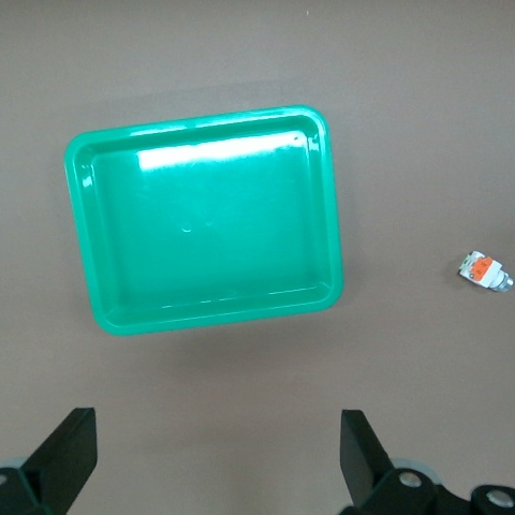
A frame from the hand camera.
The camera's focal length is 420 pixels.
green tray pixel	205,220
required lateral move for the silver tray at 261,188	Silver tray not visible.
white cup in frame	No.
